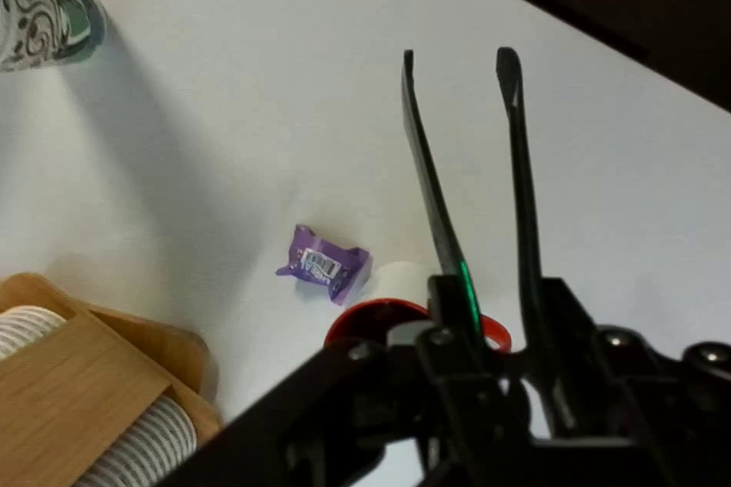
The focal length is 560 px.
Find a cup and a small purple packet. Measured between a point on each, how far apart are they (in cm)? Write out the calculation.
Cup: at (389, 304), depth ≈ 35.5 cm
Small purple packet: at (328, 265), depth ≈ 44.1 cm
Difference in the image plane ≈ 5.4 cm
Depth difference = 44.1 - 35.5 = 8.6 cm
Distance = √(difference in the image plane² + depth difference²) = √(5.4² + 8.6²) = 10.2 cm
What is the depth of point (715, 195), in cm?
41.4
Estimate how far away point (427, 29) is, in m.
0.407
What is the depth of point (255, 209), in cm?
46.0
